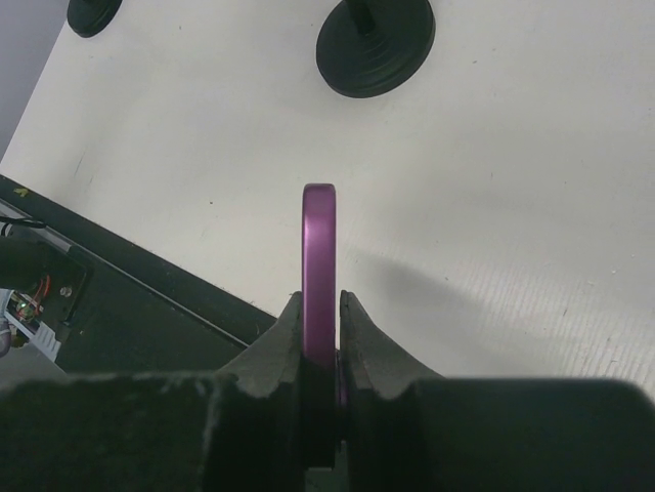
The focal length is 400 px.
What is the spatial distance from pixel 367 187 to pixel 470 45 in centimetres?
14.3

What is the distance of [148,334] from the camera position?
1.331 feet

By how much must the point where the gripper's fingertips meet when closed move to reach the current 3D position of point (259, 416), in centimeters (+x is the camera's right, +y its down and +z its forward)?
(-0.7, 0.1, -10.4)

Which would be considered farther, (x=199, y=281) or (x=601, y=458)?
(x=199, y=281)

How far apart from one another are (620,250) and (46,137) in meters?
0.72

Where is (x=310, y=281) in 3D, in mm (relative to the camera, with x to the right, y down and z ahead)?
(-4, 7, 98)

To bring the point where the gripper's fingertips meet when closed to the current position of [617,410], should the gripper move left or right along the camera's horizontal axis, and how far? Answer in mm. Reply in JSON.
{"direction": "right", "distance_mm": 25}

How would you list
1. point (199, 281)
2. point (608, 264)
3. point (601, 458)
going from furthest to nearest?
point (199, 281), point (608, 264), point (601, 458)

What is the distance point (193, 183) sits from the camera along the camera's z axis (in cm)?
43.1

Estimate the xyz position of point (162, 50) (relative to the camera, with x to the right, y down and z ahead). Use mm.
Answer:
(-215, -259, 511)

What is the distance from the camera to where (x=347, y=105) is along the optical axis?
367 millimetres

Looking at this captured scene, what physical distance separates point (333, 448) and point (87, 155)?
0.57 meters

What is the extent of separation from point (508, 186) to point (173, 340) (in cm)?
33.0

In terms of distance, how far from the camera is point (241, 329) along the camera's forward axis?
367 mm

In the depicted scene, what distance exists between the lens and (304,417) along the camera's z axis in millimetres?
94

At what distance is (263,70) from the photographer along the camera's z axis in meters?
0.42

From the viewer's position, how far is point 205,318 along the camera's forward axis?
389 millimetres

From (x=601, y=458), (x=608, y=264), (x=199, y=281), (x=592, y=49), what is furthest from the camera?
(x=199, y=281)

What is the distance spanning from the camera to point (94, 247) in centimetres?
48.6

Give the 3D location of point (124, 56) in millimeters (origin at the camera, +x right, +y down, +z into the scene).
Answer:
(-284, -269, 548)

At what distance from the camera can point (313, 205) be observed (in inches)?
3.95

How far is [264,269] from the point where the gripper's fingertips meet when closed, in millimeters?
225

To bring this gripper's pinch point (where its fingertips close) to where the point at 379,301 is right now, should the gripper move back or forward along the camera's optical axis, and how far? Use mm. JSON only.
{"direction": "forward", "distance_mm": 163}

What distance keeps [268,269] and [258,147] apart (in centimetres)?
12.8

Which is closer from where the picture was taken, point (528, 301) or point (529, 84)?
point (528, 301)

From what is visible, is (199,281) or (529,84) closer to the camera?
(529,84)

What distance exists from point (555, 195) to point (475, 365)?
0.426ft
